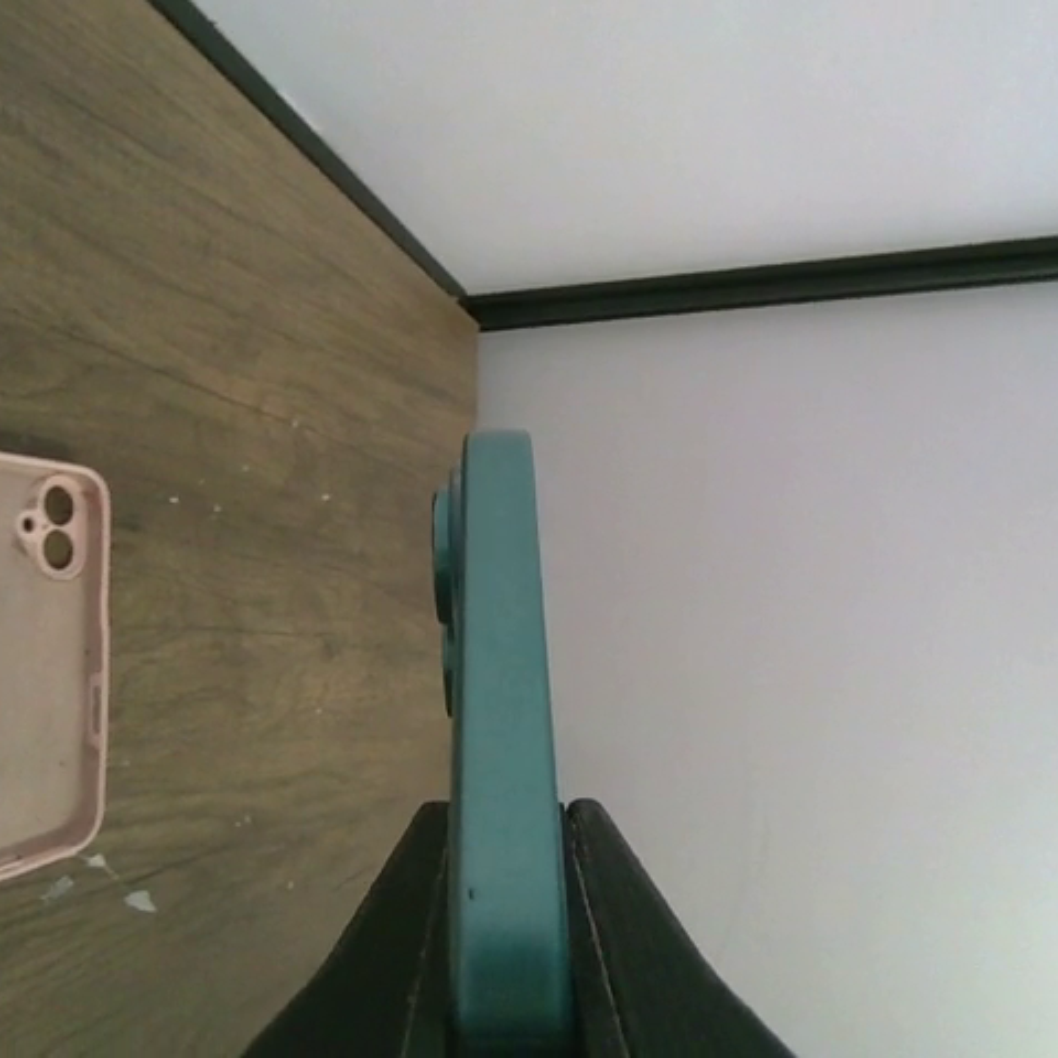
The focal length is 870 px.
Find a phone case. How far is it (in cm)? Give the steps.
Location: (7, 710)
Edges: (1, 881), (20, 456)
Apparent size = √((20 − 1)² + (881 − 456)²) = 425 px
True size ≈ 15.4 cm
Distance from the camera = focal length × true size / apparent size = 870 × 15.4 / 425 = 31.5 cm
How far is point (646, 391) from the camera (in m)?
0.824
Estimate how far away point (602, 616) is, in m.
0.812
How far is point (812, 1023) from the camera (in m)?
0.721
